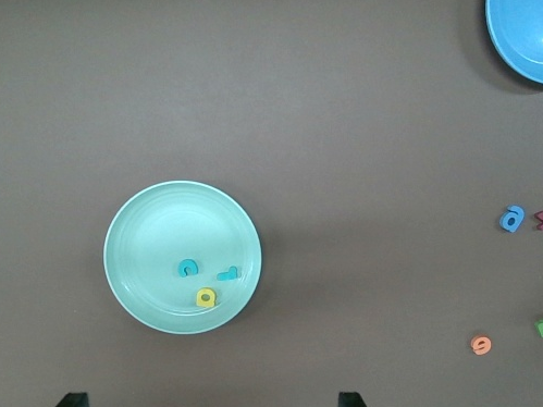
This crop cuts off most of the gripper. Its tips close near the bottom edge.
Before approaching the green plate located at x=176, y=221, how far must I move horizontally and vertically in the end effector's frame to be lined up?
left: 7.4 centimetres, up: 5.5 centimetres

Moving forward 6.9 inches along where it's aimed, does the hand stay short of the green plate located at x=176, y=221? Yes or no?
yes

